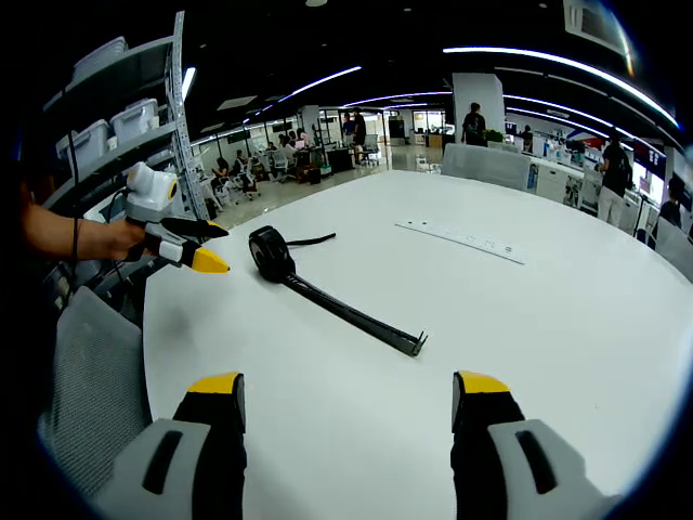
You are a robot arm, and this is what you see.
How far away from the viewer does the surface at (227, 371) sit? Measure in mm. Answer in JSON.
Answer:
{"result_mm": 230}
What depth would a depth sensor at the camera report for the surface at (377, 310)? Measure in mm. Answer in JSON.
Answer:
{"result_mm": 295}
what is distance between the surface at (386, 117) and the surface at (173, 267)
Measure in mm. Answer in JSON.
Answer:
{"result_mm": 6607}
Range to the surface at (173, 267)? Measure in mm. Answer in JSON.
Answer:
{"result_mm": 505}
Which of these two is further from the camera: the surface at (386, 117), the surface at (322, 399)? Answer in JSON.
Answer:
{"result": "surface at (386, 117)"}
Of the surface at (232, 204) and the surface at (527, 317), is the latter farther from the camera? Answer in JSON.
Answer:
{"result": false}
Estimate, in the real 3D scene, the distance from the surface at (232, 204) to the surface at (322, 399). Measure in mm. Answer in JSON.
Answer:
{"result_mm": 4720}
